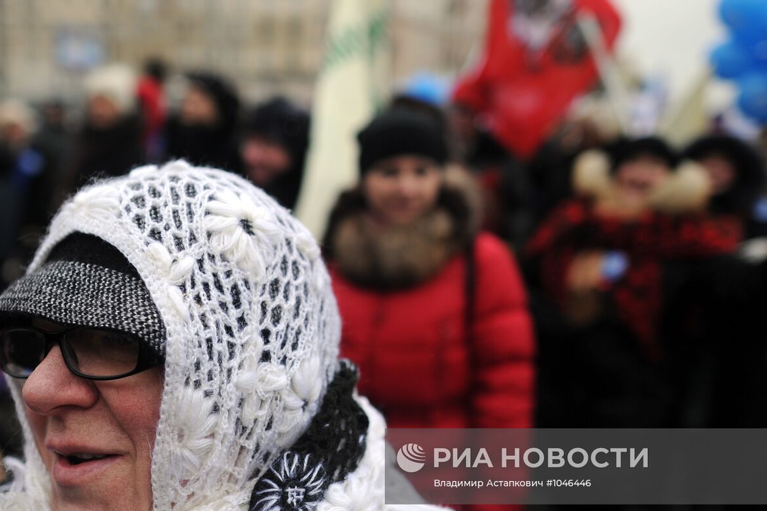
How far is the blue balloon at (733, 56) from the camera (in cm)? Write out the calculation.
Endpoints: (714, 73), (748, 52)
Physical size: about 24.0 cm
Apparent size = sqrt((748 - 714)^2 + (73 - 52)^2) = 40 px
Focal length: about 840 px
Depth = focal length * physical size / apparent size = 840 * 24.0 / 40 = 504.0 cm
